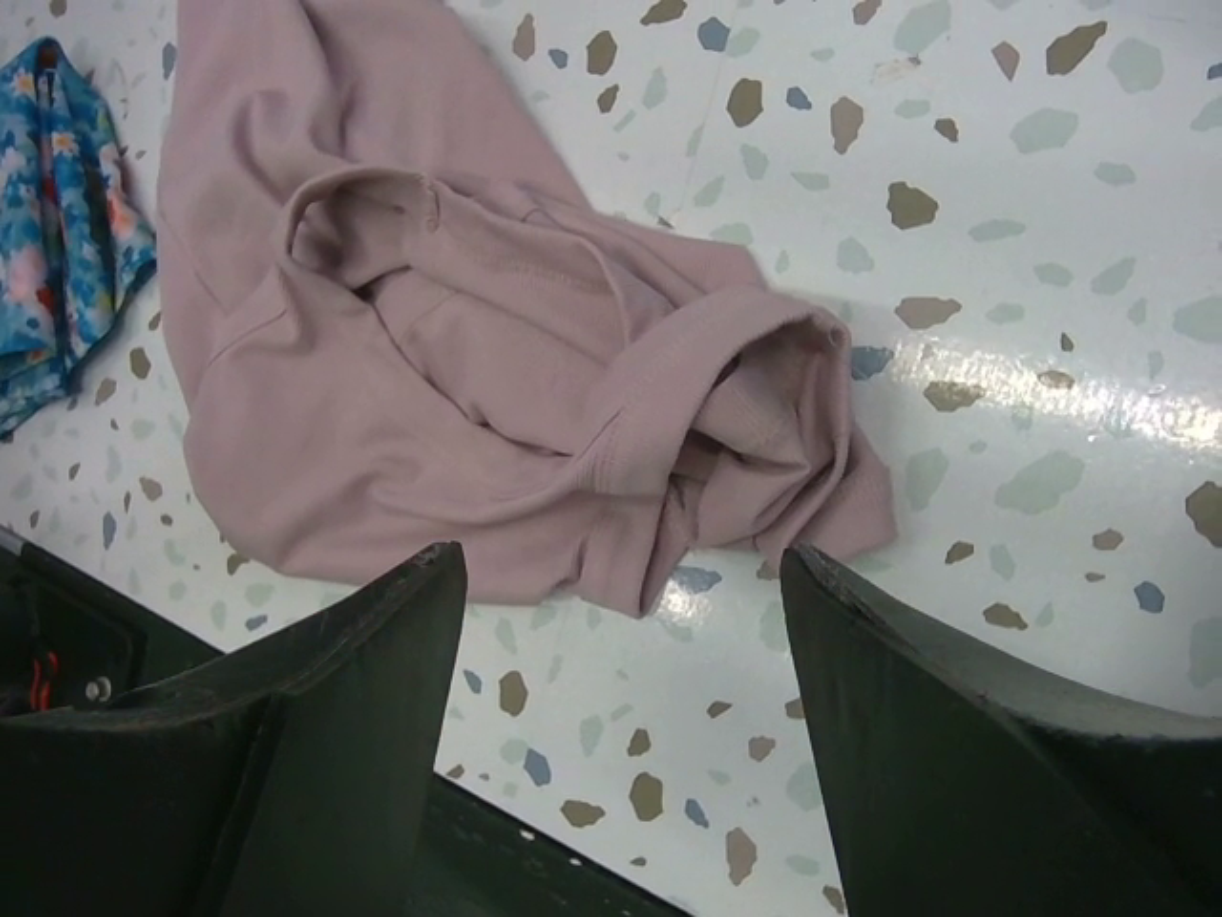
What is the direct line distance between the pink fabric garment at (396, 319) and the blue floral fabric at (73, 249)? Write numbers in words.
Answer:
Two hundred thirty-two millimetres
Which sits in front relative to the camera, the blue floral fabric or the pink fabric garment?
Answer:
The pink fabric garment
